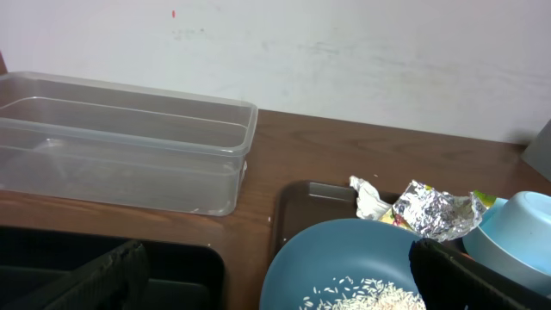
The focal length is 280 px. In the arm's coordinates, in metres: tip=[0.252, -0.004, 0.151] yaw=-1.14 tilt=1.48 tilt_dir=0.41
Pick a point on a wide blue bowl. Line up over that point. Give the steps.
Wide blue bowl: pixel (355, 248)
Spot straight below the gripper: below the picture
Error right in the picture ≈ 0.105 m
Error up in the picture ≈ 0.133 m
Picture right, in the arm's axes = (cos(yaw), sin(yaw)) = (cos(-1.14), sin(-1.14)) = (0.418, -0.909)
Picture up, in the arm's axes = (-sin(yaw), cos(yaw)) = (0.909, 0.418)
Move = error right * picture right + error up * picture up = 0.105 * (0.418, -0.909) + 0.133 * (0.909, 0.418) = (0.165, -0.040) m
Goal = tip + move = (0.252, -0.004) + (0.165, -0.040) = (0.417, -0.044) m
Distance to move = sqrt(0.165^2 + (-0.040)^2) = 0.170 m
Already lined up (within 0.02 m)? 0.170 >= 0.02, so no
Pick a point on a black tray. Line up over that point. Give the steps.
Black tray: pixel (43, 253)
Spot straight below the gripper: below the picture
Error right in the picture ≈ -0.177 m
Error up in the picture ≈ 0.094 m
Picture right, in the arm's axes = (cos(yaw), sin(yaw)) = (cos(-1.14), sin(-1.14)) = (0.418, -0.909)
Picture up, in the arm's axes = (-sin(yaw), cos(yaw)) = (0.909, 0.418)
Move = error right * picture right + error up * picture up = -0.177 * (0.418, -0.909) + 0.094 * (0.909, 0.418) = (0.011, 0.200) m
Goal = tip + move = (0.252, -0.004) + (0.011, 0.200) = (0.263, 0.196) m
Distance to move = sqrt(0.011^2 + 0.200^2) = 0.200 m
Already lined up (within 0.02 m)? 0.200 >= 0.02, so no
